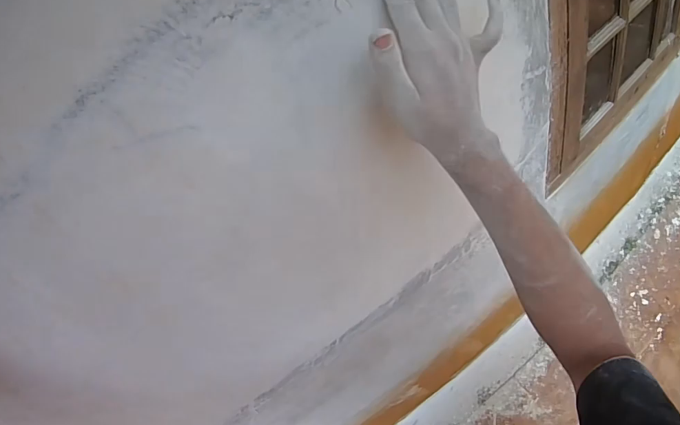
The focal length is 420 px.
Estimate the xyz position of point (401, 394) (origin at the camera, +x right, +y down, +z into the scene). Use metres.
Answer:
(0.179, 0.517, 1.121)

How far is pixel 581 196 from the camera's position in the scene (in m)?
0.950

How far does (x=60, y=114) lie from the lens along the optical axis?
0.215m

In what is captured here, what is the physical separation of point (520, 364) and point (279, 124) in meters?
1.390

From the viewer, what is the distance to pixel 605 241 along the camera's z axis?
144.0 cm

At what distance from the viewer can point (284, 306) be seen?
18.87 inches

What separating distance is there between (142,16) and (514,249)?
1.089 feet

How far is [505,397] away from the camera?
4.346 ft

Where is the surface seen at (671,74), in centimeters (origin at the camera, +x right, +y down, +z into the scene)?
(95.6, -43.1, 89.8)

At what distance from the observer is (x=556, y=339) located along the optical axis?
1.118 ft

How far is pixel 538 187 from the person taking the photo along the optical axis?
743 millimetres

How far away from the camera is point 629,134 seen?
92.7cm

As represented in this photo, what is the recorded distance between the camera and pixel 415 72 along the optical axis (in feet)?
0.996

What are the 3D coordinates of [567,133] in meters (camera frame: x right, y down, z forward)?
(0.411, -0.153, 0.679)

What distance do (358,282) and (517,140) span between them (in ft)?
1.032
